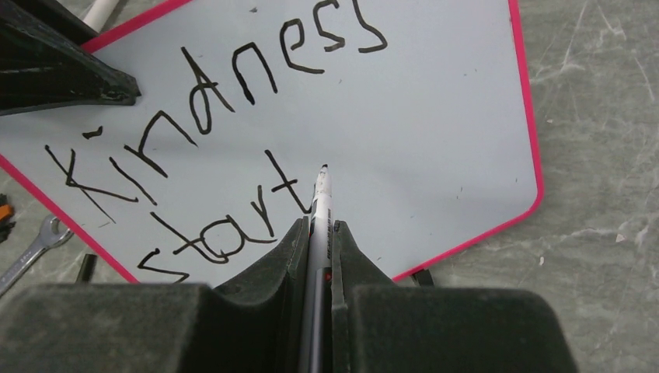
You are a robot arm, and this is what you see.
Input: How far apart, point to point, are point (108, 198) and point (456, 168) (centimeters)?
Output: 26.0
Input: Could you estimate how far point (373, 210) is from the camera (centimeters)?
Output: 27.6
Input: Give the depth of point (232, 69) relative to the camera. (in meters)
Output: 0.213
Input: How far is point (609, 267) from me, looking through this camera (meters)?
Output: 0.308
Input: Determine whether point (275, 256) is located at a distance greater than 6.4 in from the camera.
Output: No
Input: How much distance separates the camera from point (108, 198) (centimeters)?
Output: 23.4
